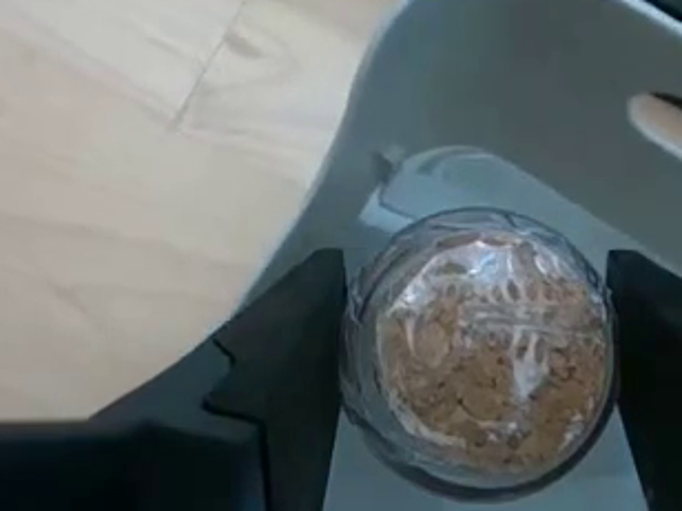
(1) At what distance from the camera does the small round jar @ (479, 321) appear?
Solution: It's about 9 cm away.
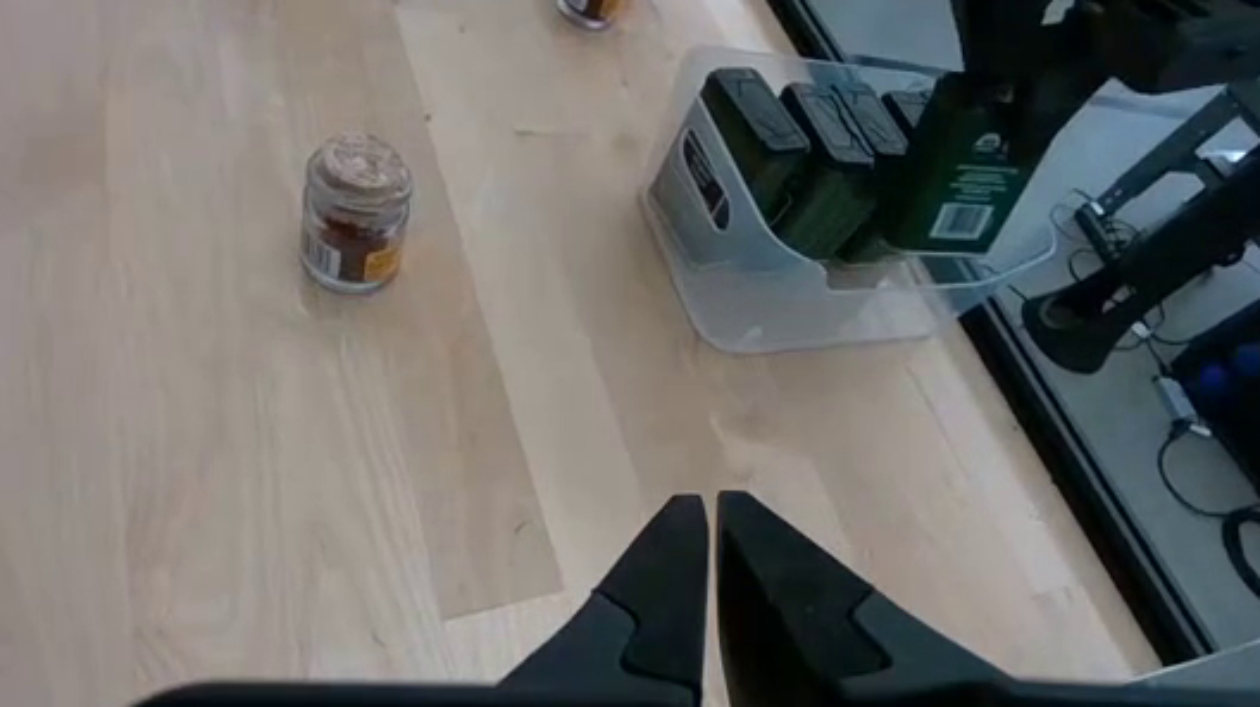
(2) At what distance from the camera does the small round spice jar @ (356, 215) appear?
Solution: It's about 29 cm away.
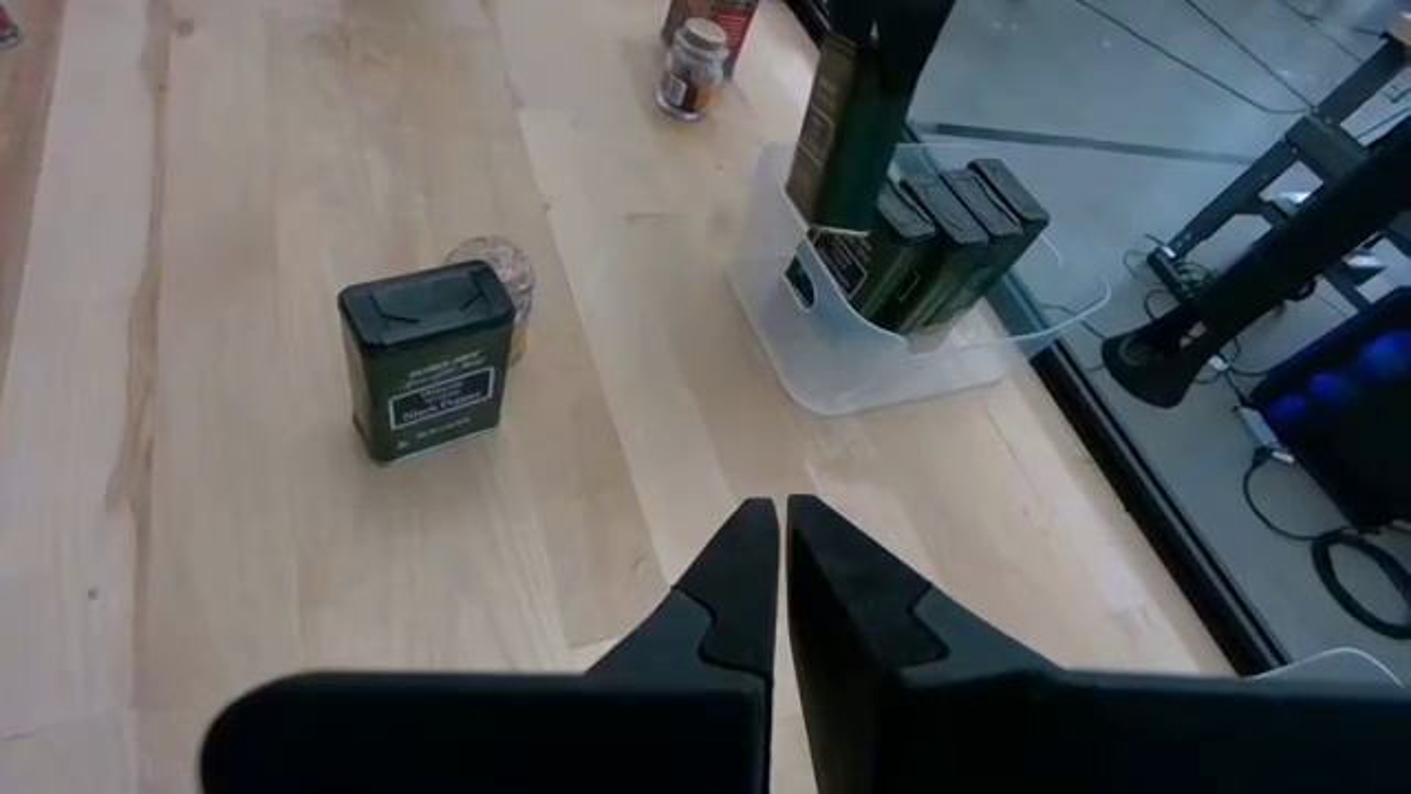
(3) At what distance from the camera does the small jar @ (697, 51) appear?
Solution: It's about 49 cm away.
